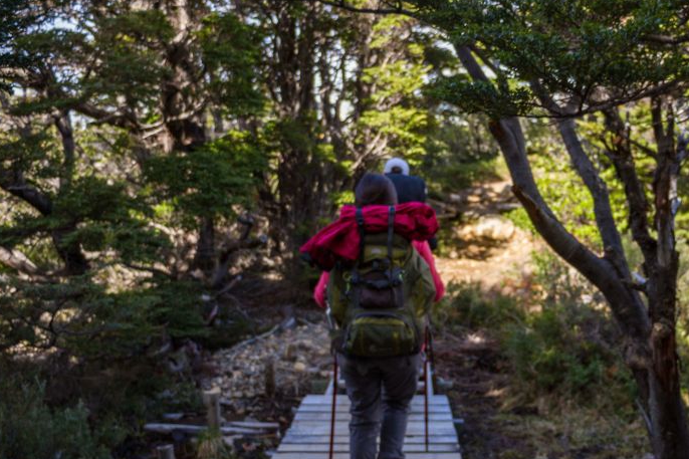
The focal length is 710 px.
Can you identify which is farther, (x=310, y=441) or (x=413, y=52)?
(x=413, y=52)

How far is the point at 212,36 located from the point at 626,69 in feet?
30.6

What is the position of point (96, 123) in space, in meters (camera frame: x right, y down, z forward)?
(-3.77, -1.62, 11.01)

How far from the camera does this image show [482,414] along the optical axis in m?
8.34

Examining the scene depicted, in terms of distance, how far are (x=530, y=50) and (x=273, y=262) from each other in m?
12.7

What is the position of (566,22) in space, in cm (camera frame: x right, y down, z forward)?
(112, -104, 352)

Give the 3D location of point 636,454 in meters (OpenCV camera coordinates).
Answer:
(2.75, 2.12, 6.54)

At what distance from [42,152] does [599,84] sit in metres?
6.80

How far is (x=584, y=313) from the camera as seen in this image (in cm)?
863

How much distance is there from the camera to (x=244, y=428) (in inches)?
303

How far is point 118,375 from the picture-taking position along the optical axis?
27.8ft

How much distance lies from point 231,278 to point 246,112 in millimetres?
3531

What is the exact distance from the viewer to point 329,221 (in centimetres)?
1436

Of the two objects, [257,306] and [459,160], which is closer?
[257,306]

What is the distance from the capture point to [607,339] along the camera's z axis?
8.49m

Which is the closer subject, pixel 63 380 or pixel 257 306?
pixel 63 380

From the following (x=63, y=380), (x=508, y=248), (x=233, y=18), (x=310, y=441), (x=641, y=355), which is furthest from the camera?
(x=508, y=248)

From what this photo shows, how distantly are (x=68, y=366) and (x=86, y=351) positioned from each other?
62cm

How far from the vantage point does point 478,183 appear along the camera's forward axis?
78.7 feet

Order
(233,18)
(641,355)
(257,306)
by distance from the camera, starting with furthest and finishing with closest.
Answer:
(257,306), (233,18), (641,355)

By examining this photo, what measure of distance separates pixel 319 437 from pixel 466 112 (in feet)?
11.3

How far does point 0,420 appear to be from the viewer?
5509 millimetres

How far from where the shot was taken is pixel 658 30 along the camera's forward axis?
3.48 m
